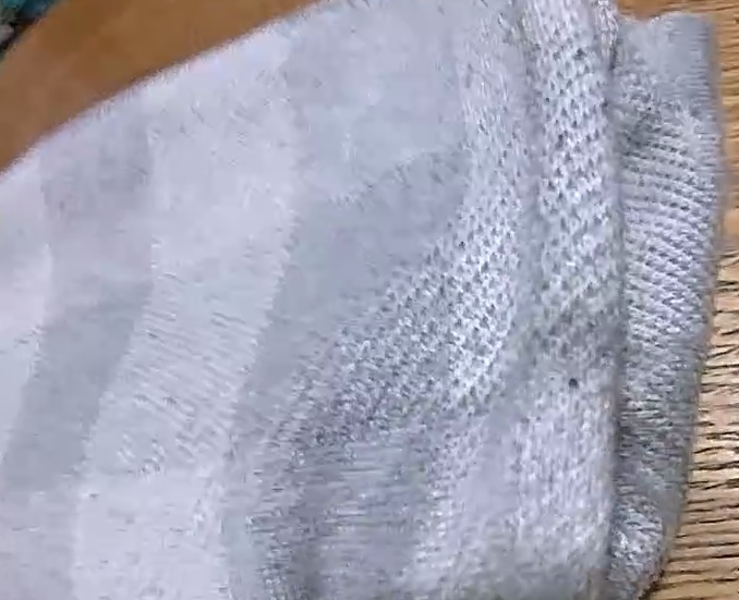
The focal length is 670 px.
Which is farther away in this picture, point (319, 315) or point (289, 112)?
Probably point (289, 112).
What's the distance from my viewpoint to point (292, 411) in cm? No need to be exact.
Roughly 14 cm from the viewpoint.
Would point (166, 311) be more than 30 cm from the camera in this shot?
No.
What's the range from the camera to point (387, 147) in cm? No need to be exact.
About 16 cm from the camera.
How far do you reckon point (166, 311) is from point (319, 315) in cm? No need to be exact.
Best guess: 6 cm.
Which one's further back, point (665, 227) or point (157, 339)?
The more distant is point (157, 339).
